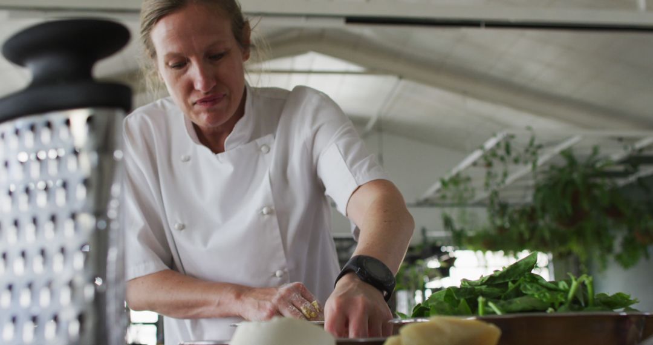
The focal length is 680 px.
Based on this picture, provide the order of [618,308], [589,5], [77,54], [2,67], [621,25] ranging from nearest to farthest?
1. [77,54]
2. [618,308]
3. [621,25]
4. [589,5]
5. [2,67]

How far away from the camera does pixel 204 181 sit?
1673mm

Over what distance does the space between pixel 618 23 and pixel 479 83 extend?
18.0 feet

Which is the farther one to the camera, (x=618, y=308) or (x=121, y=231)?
(x=618, y=308)

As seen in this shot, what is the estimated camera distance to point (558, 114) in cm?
977

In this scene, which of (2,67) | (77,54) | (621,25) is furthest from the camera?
(2,67)

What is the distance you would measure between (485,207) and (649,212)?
747cm

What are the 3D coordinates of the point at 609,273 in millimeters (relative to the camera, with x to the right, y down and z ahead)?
(6047, 2166, 14570)

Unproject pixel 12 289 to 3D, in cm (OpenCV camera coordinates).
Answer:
(-22, 8, 47)

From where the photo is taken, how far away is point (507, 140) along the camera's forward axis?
26.9 ft

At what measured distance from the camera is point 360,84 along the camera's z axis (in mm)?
12336

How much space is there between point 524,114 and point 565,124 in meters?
0.71

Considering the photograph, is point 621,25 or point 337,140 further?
point 621,25

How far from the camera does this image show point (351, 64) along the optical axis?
10.7 metres

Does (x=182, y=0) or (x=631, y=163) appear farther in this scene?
(x=631, y=163)

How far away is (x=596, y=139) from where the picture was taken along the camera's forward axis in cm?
902

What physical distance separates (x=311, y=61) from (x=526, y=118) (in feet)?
12.0

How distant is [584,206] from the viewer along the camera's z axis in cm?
721

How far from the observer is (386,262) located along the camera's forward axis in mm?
1143

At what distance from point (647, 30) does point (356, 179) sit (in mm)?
3861

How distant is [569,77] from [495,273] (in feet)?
28.3

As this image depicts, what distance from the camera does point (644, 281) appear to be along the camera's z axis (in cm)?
1309

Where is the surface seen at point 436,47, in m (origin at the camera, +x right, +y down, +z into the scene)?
(1.51, -1.72, 9.40)
